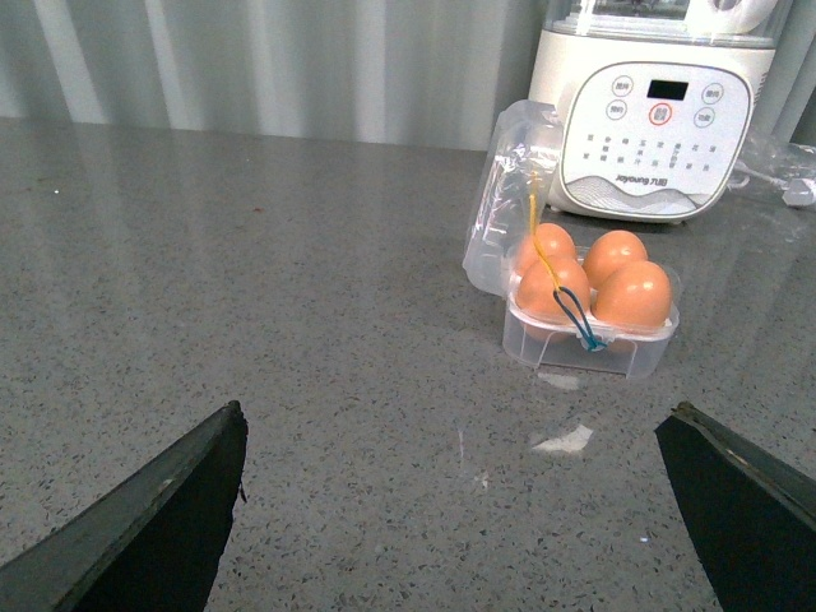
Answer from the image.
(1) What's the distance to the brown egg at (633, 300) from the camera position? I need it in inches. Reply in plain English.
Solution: 11.5 inches from the camera.
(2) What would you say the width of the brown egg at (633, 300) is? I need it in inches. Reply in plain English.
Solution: It measures about 1.5 inches.
